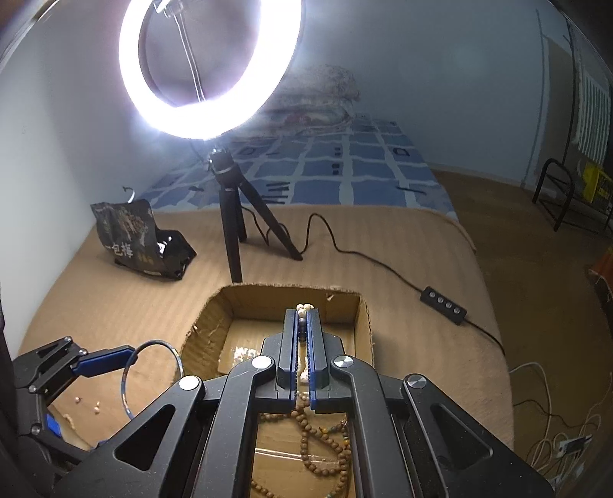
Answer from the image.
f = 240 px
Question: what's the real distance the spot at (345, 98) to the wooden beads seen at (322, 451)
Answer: 102.5 centimetres.

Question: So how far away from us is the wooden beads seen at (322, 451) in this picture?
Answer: 16.4 centimetres.

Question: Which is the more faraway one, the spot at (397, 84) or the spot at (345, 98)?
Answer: The spot at (397, 84).

